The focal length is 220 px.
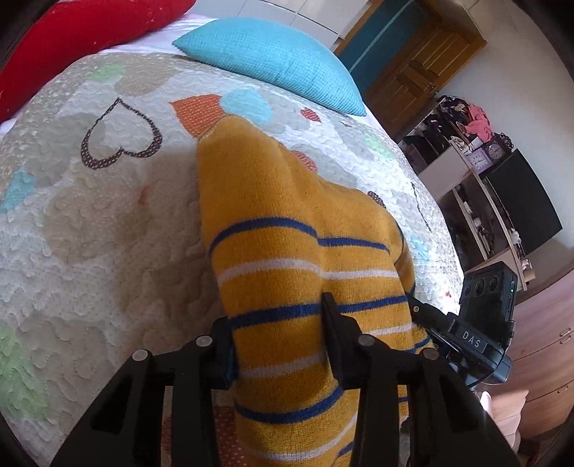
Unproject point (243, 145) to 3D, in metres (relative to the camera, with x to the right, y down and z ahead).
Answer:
(-0.026, -0.060, 0.130)

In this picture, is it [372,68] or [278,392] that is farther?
[372,68]

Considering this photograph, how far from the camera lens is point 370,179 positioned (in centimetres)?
36.2

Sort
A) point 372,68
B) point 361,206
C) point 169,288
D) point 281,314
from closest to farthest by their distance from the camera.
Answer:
point 281,314 < point 169,288 < point 361,206 < point 372,68

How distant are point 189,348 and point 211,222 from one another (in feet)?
0.220

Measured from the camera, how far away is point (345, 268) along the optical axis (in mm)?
131

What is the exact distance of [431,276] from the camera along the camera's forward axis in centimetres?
31.6

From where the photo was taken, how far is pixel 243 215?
0.357ft

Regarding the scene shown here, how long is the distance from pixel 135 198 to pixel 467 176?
1.842 meters

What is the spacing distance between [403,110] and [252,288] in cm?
281.3

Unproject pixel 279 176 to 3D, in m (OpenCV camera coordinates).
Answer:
(-0.003, -0.037, 0.124)

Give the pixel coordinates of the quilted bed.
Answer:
(90, 234)

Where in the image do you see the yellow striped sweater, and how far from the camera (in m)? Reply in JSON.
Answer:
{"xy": [287, 230], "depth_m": 0.108}

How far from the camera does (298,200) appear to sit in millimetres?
129

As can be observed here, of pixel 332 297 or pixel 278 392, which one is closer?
pixel 278 392

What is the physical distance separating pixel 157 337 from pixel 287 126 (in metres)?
0.329

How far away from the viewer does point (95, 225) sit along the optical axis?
0.436 feet

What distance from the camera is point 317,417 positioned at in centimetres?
7.8

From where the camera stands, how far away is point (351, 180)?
1.083ft
